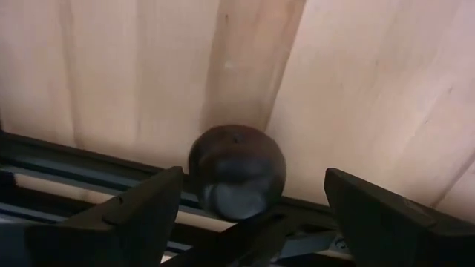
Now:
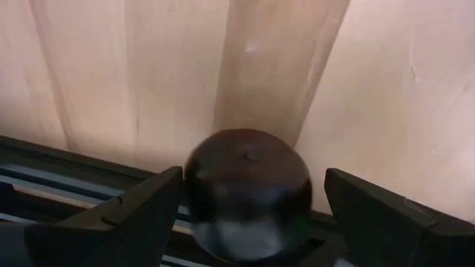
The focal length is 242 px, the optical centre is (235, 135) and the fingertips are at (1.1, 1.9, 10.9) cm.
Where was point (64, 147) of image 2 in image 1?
[73, 144]
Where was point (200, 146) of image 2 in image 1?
[195, 146]
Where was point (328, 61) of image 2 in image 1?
[284, 75]
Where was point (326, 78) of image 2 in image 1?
[283, 88]
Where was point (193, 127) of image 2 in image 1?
[183, 127]
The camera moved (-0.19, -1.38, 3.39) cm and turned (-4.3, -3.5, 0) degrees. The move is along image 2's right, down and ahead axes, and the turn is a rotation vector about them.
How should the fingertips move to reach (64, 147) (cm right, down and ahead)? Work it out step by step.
Match in image 1: (73, 144)
Lens distortion: small
With the camera's turn undone = (73, 144) rotated by (4.3, 3.5, 0) degrees = (94, 126)
Shift in x = 94 − 64 = 30 px
Pixels from centre = 94 − 235 = -141 px
Depth = (focal length × move right − pixels from centre × move ahead) ÷ shift = (242 × (-0.19) − (-141) × 3.39) ÷ 30 = (-45.98 − (-477.99)) ÷ 30 = 432.01 ÷ 30 = 14.4 cm
Right of the camera = (x − centre x) × depth ÷ focal length = (64 − 235) × 14.4 ÷ 242 = -10.2 cm
Down from the camera = (y − centre y) × depth ÷ focal length = (147 − 135) × 14.4 ÷ 242 = 0.7 cm
From the fingertips = (right, down, depth) − fingertips = (-10.2, 0.7, 14.4) − (1.1, 1.9, 10.9) = (-11.3, -1.2, 3.5) cm
Would closing now pinch that exact spot? no
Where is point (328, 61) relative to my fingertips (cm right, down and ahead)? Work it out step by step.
Match in image 1: (284, 75)
Lens distortion: small
With the camera's turn undone = (284, 75) rotated by (4.3, 3.5, 0) degrees = (301, 54)
Shift in x = 301 − 328 = -27 px
Pixels from centre = 301 − 235 = 66 px
Depth = (focal length × move right − pixels from centre × move ahead) ÷ shift = (242 × (-0.19) − 66 × 3.39) ÷ (-27) = (-45.98 − 223.74) ÷ (-27) = -269.72 ÷ (-27) = 10.0 cm
Right of the camera = (x − centre x) × depth ÷ focal length = (328 − 235) × 10.0 ÷ 242 = 3.8 cm
Down from the camera = (y − centre y) × depth ÷ focal length = (61 − 135) × 10.0 ÷ 242 = -3.1 cm
From the fingertips = (right, down, depth) − fingertips = (3.8, -3.1, 10.0) − (1.1, 1.9, 10.9) = (2.7, -5.0, -0.9) cm
Would closing now pinch that exact spot? no
